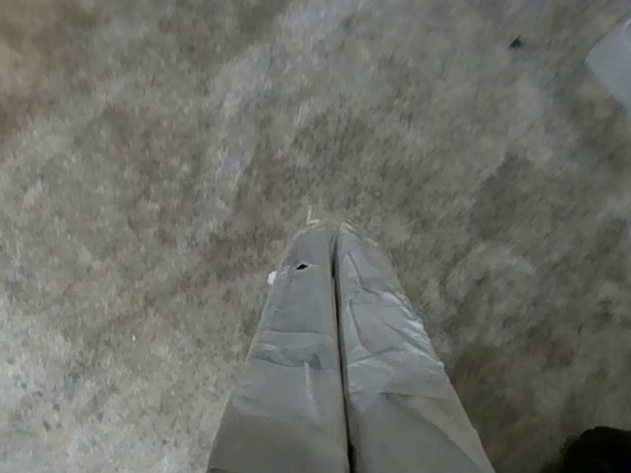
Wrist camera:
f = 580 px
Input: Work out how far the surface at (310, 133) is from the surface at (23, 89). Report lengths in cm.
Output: 26.9 cm
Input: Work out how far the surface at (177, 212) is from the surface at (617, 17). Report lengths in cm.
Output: 45.5 cm
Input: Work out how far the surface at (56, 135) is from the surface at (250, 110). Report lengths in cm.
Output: 18.2 cm
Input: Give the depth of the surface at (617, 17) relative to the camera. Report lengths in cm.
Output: 58.0 cm
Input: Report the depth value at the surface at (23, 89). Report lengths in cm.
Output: 52.7 cm
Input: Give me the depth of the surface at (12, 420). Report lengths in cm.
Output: 52.6 cm
